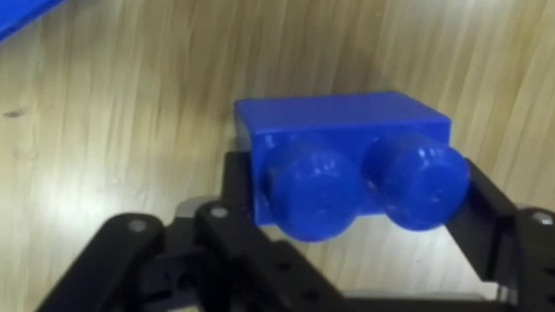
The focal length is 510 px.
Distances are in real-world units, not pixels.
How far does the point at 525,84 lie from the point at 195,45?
129 mm

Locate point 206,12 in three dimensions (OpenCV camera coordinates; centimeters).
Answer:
(-2.4, -4.9, 16.8)

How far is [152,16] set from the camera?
16.5cm

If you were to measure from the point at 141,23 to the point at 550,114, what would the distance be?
6.40 inches

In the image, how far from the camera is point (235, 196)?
0.13 m

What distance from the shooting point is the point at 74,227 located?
0.609ft

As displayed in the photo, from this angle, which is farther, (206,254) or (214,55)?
(214,55)

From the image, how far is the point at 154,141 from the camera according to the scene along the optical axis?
180mm

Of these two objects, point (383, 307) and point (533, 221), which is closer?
point (383, 307)

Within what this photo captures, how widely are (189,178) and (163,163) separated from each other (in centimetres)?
1.1

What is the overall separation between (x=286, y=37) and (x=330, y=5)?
19 mm

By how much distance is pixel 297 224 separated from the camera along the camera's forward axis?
0.14m

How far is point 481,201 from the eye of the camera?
14.2cm

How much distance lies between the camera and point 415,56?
187mm

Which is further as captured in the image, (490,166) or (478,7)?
(490,166)

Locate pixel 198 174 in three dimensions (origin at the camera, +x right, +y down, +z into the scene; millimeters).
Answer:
(-29, 7, 188)

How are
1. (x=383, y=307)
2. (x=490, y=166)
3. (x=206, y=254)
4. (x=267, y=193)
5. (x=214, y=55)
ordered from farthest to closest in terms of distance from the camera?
(x=490, y=166), (x=214, y=55), (x=267, y=193), (x=206, y=254), (x=383, y=307)

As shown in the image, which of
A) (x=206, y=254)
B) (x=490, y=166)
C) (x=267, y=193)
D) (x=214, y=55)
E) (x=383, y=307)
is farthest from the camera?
(x=490, y=166)

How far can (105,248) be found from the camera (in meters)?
0.11

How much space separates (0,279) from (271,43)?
5.20 inches

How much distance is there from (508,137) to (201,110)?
12.3cm

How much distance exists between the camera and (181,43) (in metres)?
0.17

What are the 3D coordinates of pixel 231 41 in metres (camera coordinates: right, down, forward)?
(-0.016, -0.040, 0.173)
